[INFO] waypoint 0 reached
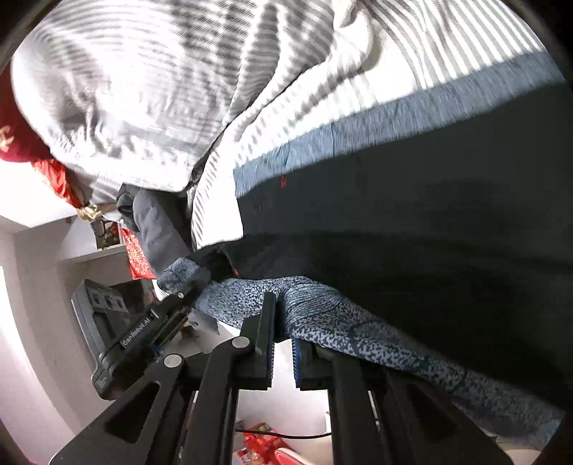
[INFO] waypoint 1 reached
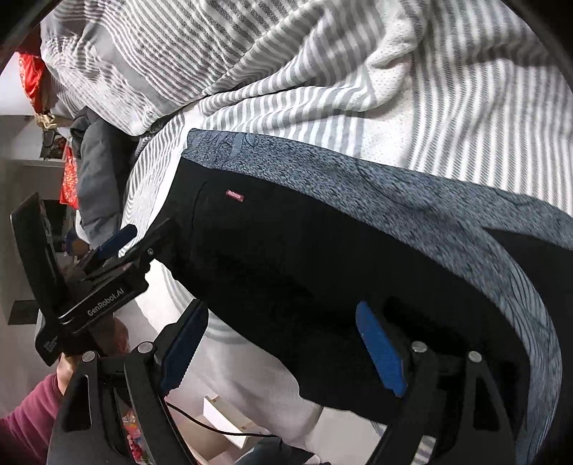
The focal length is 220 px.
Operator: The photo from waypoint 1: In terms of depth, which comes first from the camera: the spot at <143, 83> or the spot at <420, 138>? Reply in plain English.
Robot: The nearer one is the spot at <420, 138>.
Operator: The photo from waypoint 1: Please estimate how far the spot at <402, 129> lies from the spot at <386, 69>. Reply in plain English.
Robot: Somewhere around 57 millimetres.
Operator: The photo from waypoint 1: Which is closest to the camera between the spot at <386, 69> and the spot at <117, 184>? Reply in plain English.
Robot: It's the spot at <386, 69>.
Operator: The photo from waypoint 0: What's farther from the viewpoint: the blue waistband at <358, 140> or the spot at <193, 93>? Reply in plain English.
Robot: The spot at <193, 93> is more distant.
